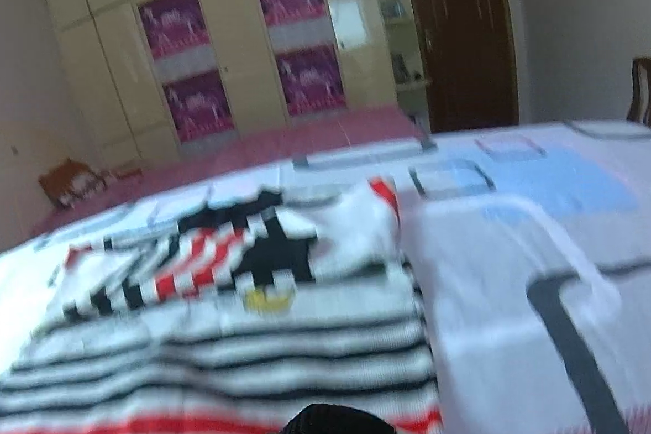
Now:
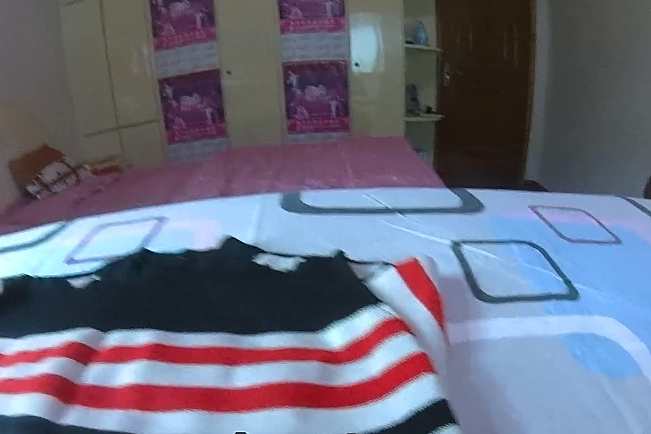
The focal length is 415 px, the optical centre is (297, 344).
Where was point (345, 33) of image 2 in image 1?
[327, 18]
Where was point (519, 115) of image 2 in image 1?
[503, 69]
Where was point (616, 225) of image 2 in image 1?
[546, 143]
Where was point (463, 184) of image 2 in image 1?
hidden
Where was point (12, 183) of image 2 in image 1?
[46, 197]
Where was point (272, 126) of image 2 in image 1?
[274, 112]
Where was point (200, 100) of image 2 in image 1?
[205, 99]
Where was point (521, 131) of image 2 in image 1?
[508, 83]
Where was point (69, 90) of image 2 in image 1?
[80, 107]
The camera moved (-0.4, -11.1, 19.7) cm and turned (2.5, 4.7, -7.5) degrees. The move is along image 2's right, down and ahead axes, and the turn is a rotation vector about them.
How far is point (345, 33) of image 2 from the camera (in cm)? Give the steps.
In image 1: (327, 18)
Lens distortion: too large to triangulate
Depth by eye ~ 190.1 cm
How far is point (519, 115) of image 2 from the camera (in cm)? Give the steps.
In image 1: (503, 69)
Lens distortion: too large to triangulate
Depth by eye ~ 253.0 cm
